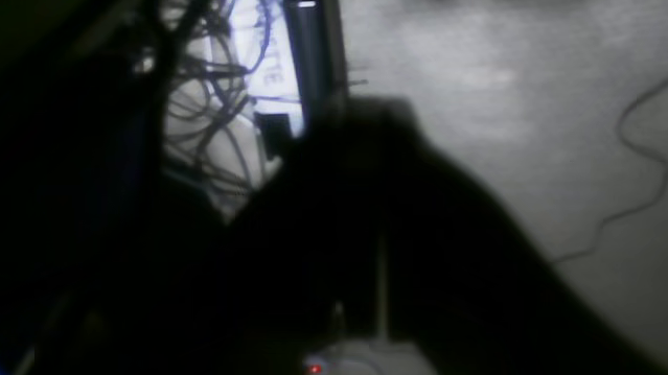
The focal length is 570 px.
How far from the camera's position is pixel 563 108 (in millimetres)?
668

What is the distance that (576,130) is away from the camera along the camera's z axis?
68.4 centimetres

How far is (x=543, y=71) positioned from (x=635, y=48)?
10.1cm

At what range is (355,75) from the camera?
0.668 m

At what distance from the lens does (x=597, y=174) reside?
28.29 inches

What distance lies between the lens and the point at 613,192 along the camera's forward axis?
732 millimetres

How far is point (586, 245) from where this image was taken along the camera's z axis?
2.594ft

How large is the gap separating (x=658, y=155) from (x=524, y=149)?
167mm

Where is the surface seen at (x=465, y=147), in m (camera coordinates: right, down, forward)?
(0.168, -0.050, 0.715)

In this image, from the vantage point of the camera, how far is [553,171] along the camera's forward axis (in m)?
0.723

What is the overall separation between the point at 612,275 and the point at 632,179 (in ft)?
0.571

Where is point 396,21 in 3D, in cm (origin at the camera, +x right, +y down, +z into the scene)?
(7.0, -18.3, 62.3)

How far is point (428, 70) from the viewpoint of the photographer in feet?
2.150

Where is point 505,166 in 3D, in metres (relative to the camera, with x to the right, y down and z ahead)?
(0.222, -0.027, 0.726)

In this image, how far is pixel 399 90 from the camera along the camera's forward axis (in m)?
0.674
